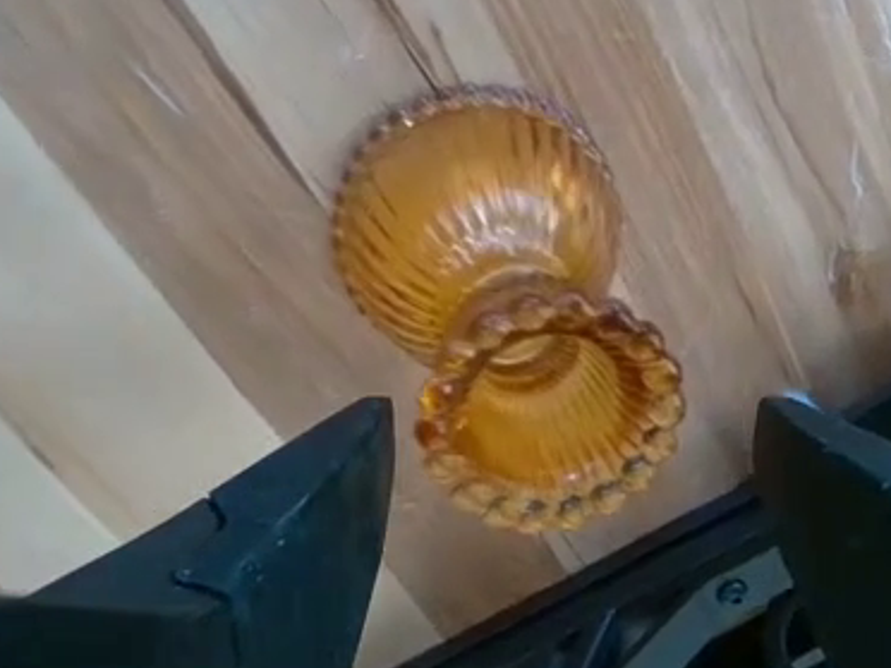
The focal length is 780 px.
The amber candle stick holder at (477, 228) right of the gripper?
no
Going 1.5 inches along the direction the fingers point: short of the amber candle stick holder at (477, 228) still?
yes
